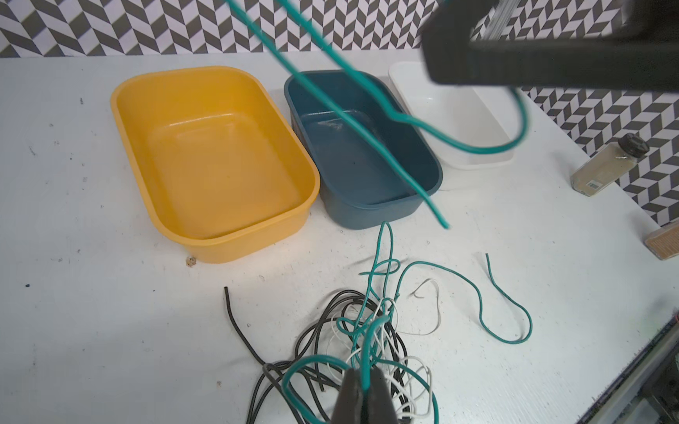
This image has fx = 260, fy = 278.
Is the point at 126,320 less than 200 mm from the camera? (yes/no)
No
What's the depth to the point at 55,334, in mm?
245 mm, roughly.
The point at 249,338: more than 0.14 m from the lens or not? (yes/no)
Yes
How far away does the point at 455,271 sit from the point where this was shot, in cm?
Estimated at 34.7 cm.
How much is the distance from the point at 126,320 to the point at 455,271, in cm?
approx 37.4 cm
